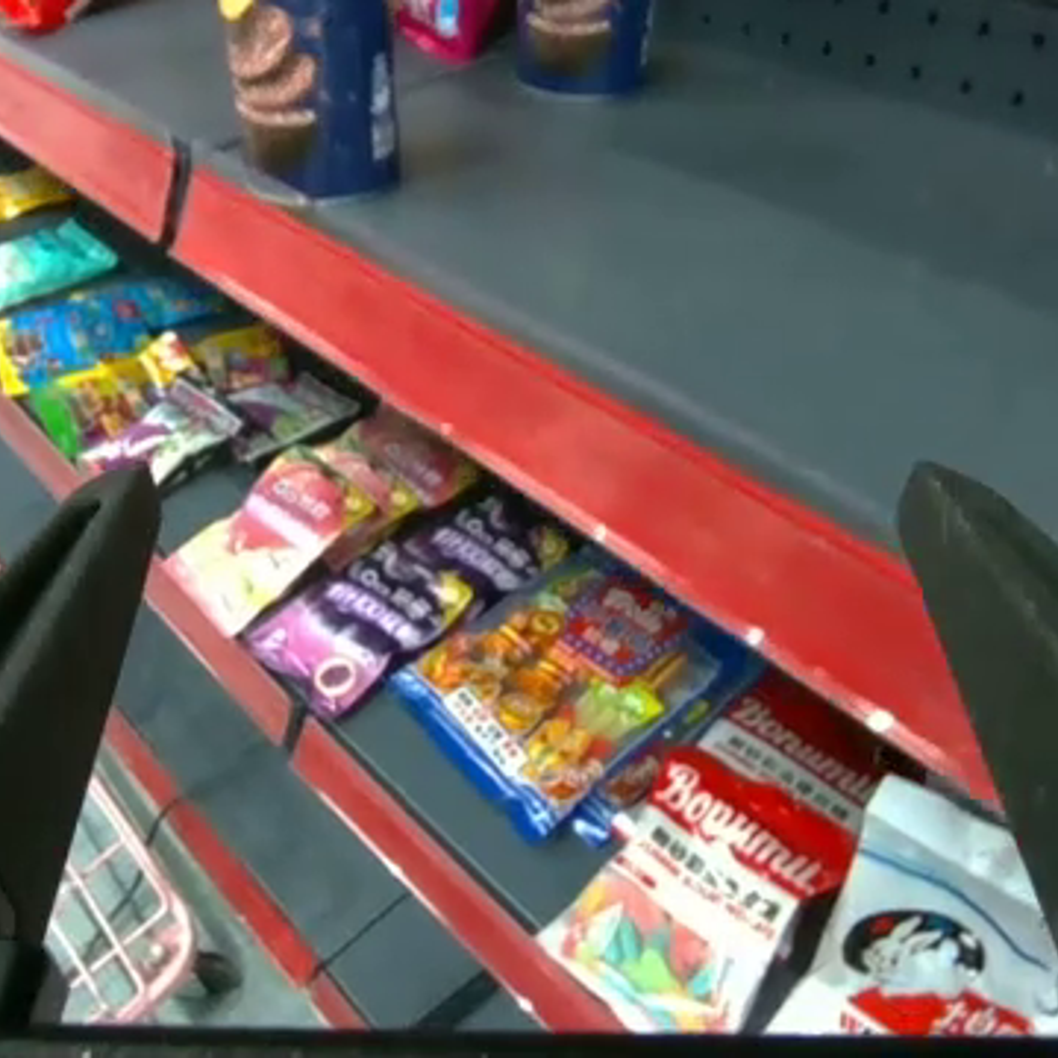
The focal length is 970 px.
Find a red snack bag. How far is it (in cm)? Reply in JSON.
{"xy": [671, 930], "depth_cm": 56.1}
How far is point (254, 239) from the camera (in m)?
0.377
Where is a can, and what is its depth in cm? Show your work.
Pixel: (307, 45)
Edge pixels: (238, 100), (393, 92)
Size in pixels = sqrt((393 - 238)^2 + (100 - 92)^2) = 155 px
Real size ≈ 5.5 cm
Distance from the camera = focal length * real size / size in pixels = 970 * 5.5 / 155 = 34.4 cm
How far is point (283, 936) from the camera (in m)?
1.001
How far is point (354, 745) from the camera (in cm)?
67.9
